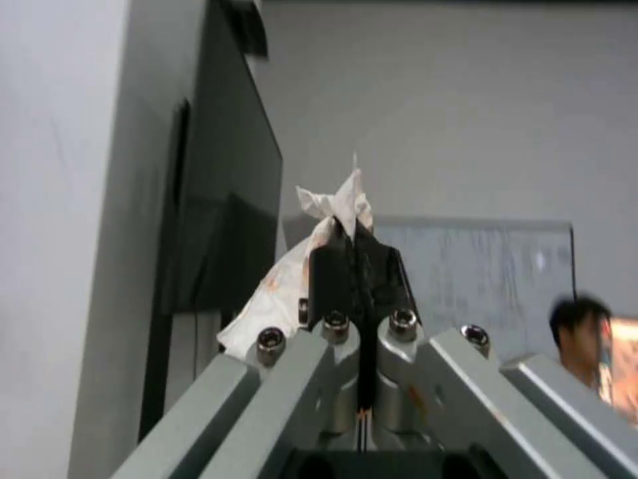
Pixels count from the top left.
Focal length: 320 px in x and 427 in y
**Estimate the distance between the camera and point (514, 292). Answer in a sentence.**
The range from the camera to point (514, 292) is 2.69 m.

**What's the distance from my viewpoint to point (466, 29)? Answer in a sentence.**
The depth of point (466, 29) is 2.90 m.

**How far from the camera would you say point (593, 110) is? Answer in a sentence.**
Point (593, 110) sits 2.73 m from the camera.

**quick q: point (607, 157) under 2 m from the cam? Write 1 for yes and 0 for no.**
0

**Depth to point (456, 215), please. Answer in a sentence.**
The camera depth at point (456, 215) is 2.71 m.

**how far away is point (593, 110) from point (514, 292)
Answer in a sentence.**
From point (514, 292) to point (593, 110) it is 1.36 m.

**How far is point (466, 29) away from point (535, 249)? Answer in a sentence.**
Between point (466, 29) and point (535, 249), the distance is 1.58 m.

**Estimate the distance between the camera and point (535, 249). Answer in a sentence.**
The camera is separated from point (535, 249) by 2.70 m.

